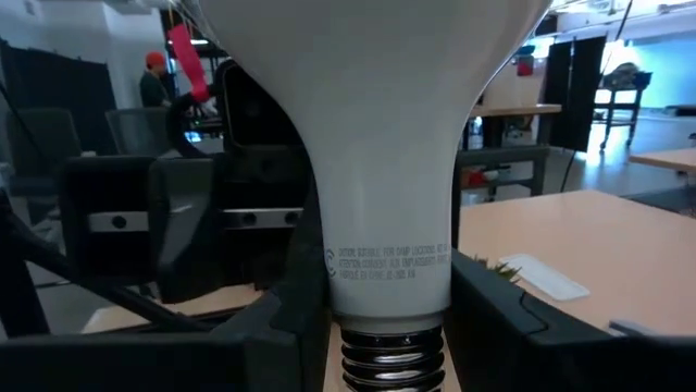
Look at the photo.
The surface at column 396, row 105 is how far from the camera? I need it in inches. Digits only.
3.3
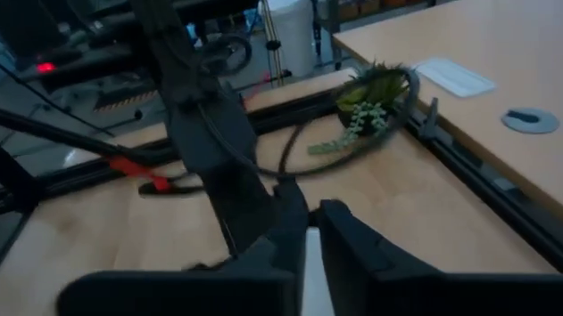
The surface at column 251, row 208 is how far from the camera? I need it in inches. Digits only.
9.3
